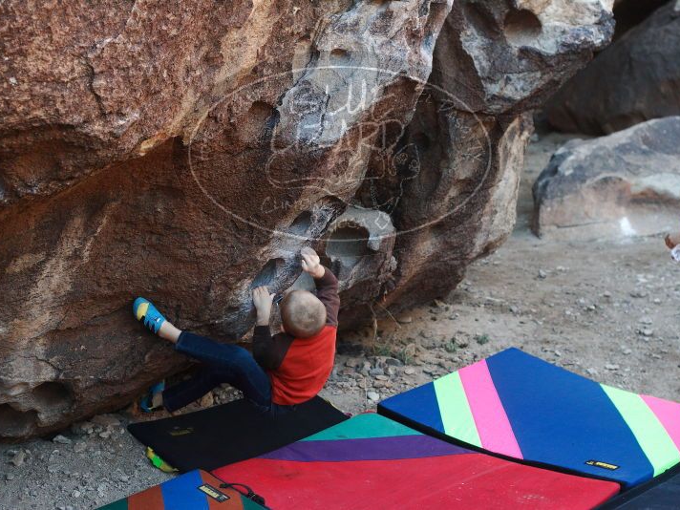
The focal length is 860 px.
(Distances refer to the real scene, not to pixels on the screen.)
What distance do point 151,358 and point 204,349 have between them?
23cm

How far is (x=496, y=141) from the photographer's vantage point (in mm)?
3695

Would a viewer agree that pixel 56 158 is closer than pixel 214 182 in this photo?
Yes

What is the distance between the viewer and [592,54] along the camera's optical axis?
3.52 meters

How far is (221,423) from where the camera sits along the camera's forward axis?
10.8ft

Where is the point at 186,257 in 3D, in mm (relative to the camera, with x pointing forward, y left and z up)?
(2910, 517, -8)

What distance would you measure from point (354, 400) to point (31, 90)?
7.03 ft

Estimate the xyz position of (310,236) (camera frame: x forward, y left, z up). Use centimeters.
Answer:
(318, 11, 7)

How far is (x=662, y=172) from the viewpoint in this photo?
19.5ft

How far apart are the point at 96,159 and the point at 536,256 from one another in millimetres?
3890

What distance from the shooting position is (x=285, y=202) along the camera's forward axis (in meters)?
2.93

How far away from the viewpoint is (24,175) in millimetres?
2157

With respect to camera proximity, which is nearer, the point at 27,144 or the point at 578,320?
the point at 27,144

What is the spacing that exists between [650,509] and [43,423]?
204cm

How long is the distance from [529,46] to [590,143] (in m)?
3.07

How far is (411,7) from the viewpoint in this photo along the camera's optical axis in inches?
111

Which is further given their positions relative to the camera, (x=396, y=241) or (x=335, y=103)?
(x=396, y=241)

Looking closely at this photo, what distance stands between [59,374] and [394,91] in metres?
1.49

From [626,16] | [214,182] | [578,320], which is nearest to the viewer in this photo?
[214,182]

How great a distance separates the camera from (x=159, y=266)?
9.50 ft

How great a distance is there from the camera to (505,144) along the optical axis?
3.94 meters

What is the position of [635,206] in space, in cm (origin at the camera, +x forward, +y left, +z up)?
(595, -204, 33)

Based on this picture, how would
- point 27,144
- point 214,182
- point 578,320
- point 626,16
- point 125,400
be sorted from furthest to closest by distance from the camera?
point 626,16
point 578,320
point 125,400
point 214,182
point 27,144
